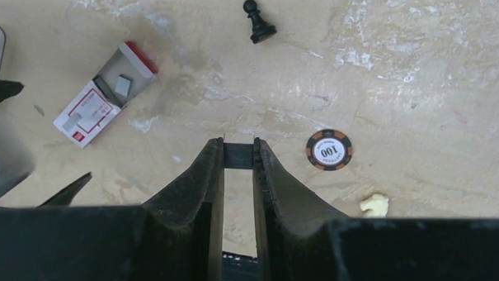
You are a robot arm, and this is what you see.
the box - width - 3.6 cm
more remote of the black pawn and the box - the box
